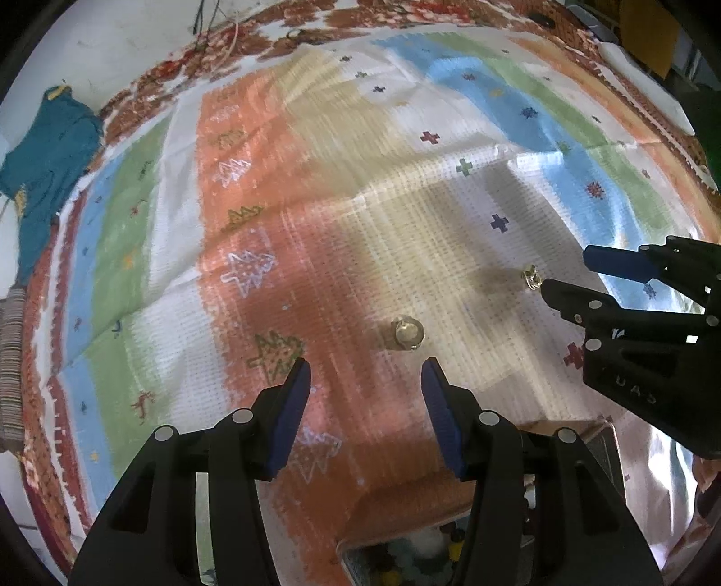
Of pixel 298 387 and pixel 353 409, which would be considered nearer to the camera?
pixel 298 387

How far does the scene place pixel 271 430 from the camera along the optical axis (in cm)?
7.4

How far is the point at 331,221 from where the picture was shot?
0.206 metres

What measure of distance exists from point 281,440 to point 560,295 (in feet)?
0.489

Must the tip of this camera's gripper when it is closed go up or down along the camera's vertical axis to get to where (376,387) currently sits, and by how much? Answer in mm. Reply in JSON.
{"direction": "down", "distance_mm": 22}

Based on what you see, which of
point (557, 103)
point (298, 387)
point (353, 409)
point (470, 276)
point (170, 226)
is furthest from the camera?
point (557, 103)

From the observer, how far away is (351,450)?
15.5 centimetres

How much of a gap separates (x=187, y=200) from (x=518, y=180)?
12.73 inches

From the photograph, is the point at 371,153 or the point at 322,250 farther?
the point at 371,153

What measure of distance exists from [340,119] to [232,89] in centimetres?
24.3

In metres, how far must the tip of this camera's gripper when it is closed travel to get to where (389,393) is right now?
0.046

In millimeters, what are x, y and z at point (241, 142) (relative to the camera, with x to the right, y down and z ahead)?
(-141, -176, 257)

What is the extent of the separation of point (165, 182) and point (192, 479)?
1.097 feet

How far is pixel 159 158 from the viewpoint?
0.896 feet

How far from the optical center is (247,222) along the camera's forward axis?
0.213 m

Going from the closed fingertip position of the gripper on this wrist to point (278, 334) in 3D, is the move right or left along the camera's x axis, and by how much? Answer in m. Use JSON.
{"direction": "left", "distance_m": 0.060}

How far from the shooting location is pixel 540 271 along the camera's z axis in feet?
0.583

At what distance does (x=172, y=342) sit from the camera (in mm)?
181

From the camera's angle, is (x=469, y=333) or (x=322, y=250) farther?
(x=322, y=250)

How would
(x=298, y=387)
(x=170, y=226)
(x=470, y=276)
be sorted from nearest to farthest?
1. (x=298, y=387)
2. (x=470, y=276)
3. (x=170, y=226)

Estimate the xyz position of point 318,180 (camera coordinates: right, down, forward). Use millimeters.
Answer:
(-41, -100, 221)

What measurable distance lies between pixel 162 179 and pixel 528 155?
411 millimetres

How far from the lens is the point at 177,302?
7.29 inches

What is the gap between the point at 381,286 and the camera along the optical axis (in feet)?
0.624

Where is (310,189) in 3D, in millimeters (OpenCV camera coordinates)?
(-47, -91, 219)

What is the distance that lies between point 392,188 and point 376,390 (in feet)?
0.495

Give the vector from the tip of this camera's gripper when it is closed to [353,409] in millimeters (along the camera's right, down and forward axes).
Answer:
(-7, 35, 34)
